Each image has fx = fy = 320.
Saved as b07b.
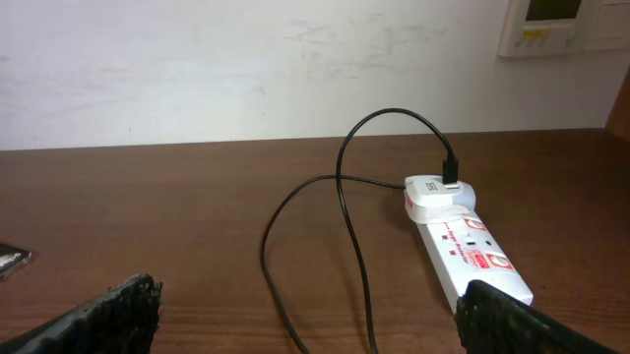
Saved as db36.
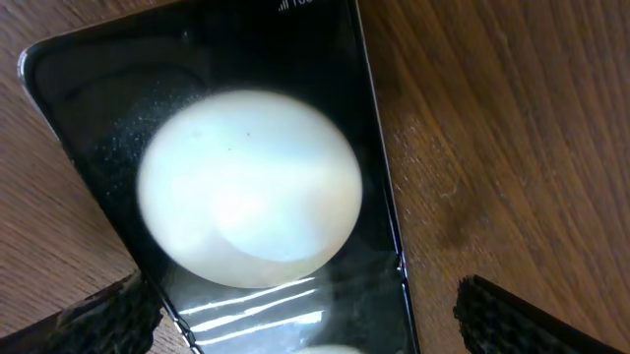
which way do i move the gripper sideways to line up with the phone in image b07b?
left
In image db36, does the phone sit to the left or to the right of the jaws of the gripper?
left
